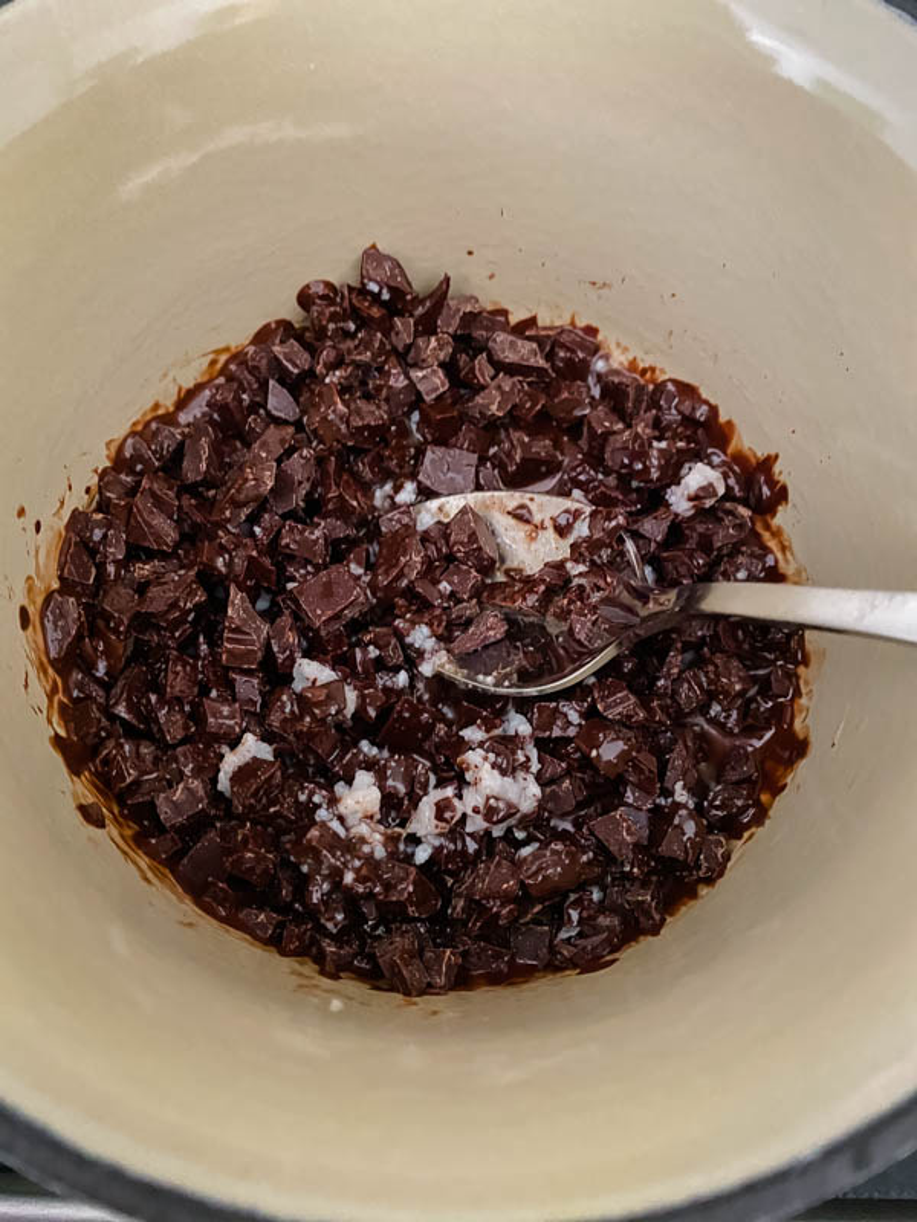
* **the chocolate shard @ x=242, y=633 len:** 1.9cm
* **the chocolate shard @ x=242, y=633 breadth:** 1.0cm
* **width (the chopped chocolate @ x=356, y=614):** 17.7cm
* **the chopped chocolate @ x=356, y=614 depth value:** 34.0cm
